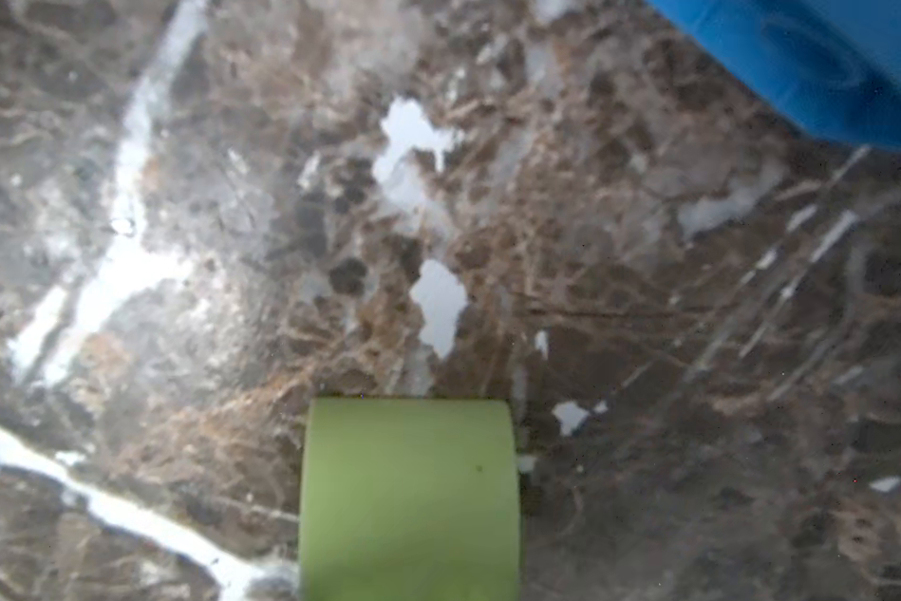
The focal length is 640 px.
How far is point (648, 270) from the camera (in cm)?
9.8
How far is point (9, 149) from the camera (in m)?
0.09
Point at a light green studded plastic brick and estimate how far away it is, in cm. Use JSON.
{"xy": [406, 464], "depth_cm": 9.2}
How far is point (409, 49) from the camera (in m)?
0.09
